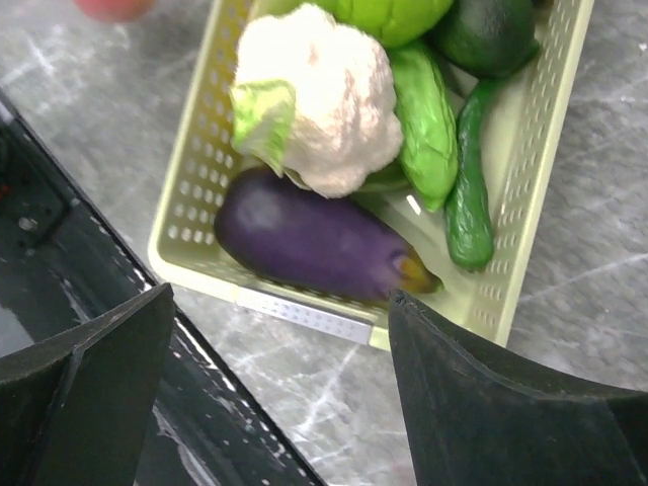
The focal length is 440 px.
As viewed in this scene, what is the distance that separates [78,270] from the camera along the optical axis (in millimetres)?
369

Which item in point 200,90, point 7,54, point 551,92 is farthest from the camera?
point 7,54

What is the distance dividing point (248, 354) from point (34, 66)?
1.117 feet

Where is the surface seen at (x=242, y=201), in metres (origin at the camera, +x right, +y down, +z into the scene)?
(-0.051, -0.026, 0.273)

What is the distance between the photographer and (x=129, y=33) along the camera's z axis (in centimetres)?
37.7

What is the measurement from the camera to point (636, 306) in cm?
28.8

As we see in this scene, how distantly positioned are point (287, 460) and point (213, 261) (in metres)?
0.157

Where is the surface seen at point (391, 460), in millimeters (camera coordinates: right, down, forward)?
(47, 152, 311)

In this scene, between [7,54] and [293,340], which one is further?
[7,54]

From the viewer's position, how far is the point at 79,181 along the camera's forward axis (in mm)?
379

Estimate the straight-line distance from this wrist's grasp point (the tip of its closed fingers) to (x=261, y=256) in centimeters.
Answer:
12.8

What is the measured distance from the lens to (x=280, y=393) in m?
0.330

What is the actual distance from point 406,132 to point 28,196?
33.5cm

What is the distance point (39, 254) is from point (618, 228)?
45.2cm

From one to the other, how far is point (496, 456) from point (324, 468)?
11.10 inches

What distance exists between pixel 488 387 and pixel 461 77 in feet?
0.931

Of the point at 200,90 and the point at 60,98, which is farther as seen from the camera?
the point at 60,98

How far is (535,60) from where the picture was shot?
0.980 feet

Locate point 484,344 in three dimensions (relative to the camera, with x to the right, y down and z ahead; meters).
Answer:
(0.035, 0.022, 0.097)

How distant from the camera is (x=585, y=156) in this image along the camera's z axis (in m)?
0.299

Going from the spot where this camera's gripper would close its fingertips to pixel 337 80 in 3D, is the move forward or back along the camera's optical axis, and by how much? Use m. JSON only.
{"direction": "forward", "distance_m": 0.063}

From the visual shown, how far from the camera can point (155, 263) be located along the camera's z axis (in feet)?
0.863

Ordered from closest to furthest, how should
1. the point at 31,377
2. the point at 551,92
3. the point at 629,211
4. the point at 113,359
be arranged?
1. the point at 31,377
2. the point at 113,359
3. the point at 551,92
4. the point at 629,211

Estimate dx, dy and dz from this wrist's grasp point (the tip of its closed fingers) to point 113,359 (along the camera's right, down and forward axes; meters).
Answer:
(-0.033, 0.009, -0.049)

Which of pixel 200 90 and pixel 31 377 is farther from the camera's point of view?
pixel 200 90

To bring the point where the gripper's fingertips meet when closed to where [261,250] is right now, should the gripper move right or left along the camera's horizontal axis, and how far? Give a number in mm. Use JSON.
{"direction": "left", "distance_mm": 23}

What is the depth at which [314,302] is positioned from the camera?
282mm
